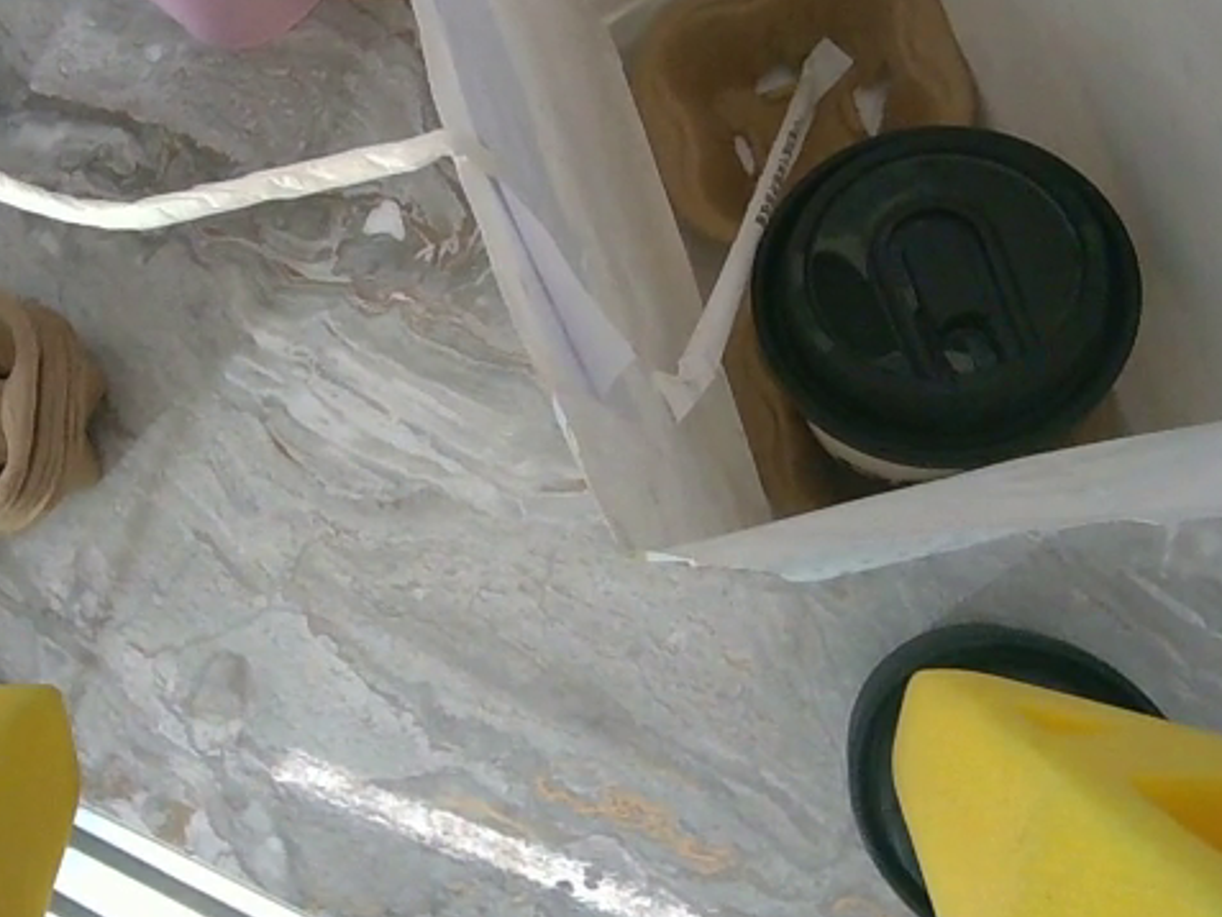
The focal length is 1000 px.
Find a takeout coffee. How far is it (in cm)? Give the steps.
Position in the image: (946, 298)
Endpoints: (758, 343), (1133, 249)
Apparent span = √((1133 − 758)² + (343 − 249)²) = 387 px
Real span ≈ 8.8 cm
Distance = focal length × real span ÷ apparent span = 1000 × 8.8 ÷ 387 = 22.7 cm
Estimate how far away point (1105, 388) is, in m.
0.225
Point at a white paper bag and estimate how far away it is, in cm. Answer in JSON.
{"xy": [549, 280], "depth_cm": 13.6}
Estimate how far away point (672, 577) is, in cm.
37.9
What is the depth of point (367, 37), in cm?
48.1
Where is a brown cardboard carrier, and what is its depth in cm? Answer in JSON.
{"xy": [792, 55], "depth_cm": 38.7}
